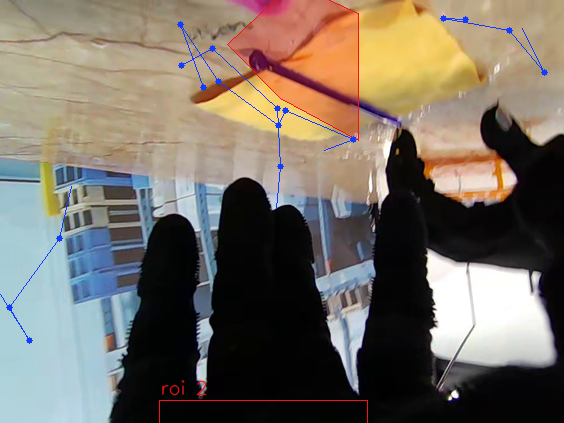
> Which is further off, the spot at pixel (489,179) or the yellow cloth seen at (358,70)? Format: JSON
{"estimate": "spot at pixel (489,179)"}
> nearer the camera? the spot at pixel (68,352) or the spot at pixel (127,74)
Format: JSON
{"estimate": "spot at pixel (127,74)"}
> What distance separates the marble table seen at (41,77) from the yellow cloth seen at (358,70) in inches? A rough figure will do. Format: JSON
{"estimate_in": 8}
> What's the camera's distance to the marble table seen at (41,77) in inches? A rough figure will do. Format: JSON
{"estimate_in": 8}
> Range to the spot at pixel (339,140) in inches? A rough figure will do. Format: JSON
{"estimate_in": 13}
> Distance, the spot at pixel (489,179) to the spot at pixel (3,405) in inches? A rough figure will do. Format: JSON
{"estimate_in": 27}
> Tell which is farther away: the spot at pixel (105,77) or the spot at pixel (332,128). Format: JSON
{"estimate": "spot at pixel (332,128)"}
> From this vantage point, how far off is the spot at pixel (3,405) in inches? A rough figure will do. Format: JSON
{"estimate_in": 13}
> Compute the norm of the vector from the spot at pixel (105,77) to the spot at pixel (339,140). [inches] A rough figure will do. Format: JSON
{"estimate_in": 9}
